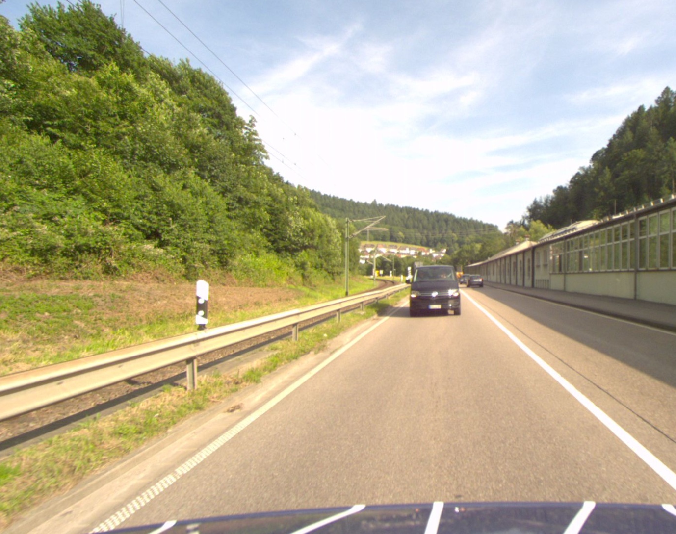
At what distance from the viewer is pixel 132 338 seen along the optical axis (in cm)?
1636

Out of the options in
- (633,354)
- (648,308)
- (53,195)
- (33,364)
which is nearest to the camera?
(633,354)

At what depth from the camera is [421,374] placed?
24.2 ft

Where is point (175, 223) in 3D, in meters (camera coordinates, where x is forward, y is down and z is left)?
(28.49, -2.42, 8.72)

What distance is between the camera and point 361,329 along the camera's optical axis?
1389cm

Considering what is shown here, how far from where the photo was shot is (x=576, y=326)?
12007 millimetres

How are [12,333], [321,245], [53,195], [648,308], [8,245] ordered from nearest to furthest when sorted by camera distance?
[12,333] < [648,308] < [8,245] < [53,195] < [321,245]

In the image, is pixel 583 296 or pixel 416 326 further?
pixel 583 296

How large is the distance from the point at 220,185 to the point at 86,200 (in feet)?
45.2

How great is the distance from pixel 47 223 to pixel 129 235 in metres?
3.31

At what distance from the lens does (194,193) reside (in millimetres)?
31723

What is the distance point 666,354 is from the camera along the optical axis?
742 cm

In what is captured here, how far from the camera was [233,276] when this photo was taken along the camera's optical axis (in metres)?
33.8

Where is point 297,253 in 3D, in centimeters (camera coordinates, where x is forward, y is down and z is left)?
(6210, -165, 448)

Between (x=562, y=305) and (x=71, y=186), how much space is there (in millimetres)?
22607

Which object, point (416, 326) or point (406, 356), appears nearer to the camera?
point (406, 356)

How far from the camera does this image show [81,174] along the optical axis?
2376 centimetres

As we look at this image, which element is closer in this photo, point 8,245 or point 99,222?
point 8,245

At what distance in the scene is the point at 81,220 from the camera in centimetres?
2218

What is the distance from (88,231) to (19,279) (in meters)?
3.71

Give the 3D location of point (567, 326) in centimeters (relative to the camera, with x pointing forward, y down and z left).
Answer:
(1207, 178, -686)

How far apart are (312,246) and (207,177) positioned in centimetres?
2899

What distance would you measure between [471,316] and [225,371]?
35.5 feet
